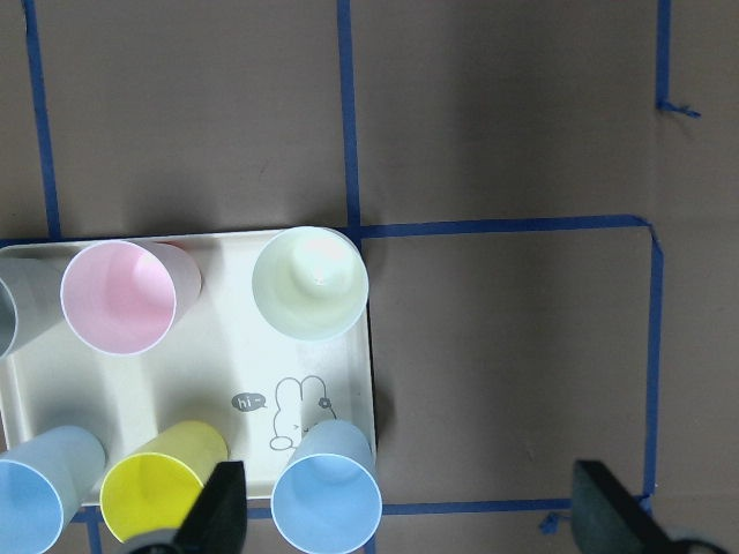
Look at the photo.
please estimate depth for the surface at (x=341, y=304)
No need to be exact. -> about 42 centimetres
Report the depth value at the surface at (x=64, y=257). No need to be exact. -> about 43 centimetres
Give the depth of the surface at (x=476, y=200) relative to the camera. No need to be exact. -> about 42 centimetres
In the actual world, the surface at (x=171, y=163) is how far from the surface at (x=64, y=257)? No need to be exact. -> about 12 centimetres
